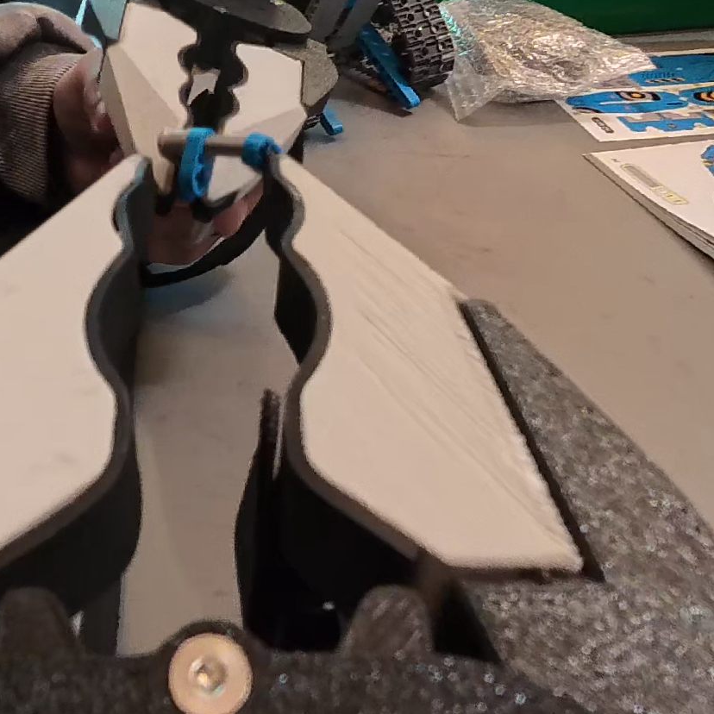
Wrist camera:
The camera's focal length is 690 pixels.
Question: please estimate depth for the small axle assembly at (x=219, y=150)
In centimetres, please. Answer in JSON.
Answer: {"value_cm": 14.6}

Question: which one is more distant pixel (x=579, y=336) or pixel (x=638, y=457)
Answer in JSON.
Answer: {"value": "pixel (x=579, y=336)"}

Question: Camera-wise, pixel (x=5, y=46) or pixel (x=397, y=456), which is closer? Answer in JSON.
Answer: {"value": "pixel (x=397, y=456)"}

